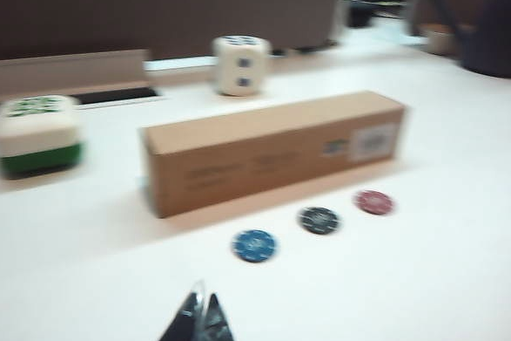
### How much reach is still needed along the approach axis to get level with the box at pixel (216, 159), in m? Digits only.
0.251

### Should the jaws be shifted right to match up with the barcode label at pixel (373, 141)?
Yes.

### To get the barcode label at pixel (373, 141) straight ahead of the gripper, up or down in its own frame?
down

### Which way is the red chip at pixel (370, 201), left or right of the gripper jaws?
right

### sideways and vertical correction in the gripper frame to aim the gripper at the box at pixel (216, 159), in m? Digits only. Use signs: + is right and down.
-0.015, 0.104

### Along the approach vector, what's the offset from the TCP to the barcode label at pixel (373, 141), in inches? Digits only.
13.1

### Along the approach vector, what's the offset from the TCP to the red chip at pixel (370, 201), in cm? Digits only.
25.9

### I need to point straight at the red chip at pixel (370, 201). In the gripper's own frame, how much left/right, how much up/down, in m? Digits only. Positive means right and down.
0.138, 0.157

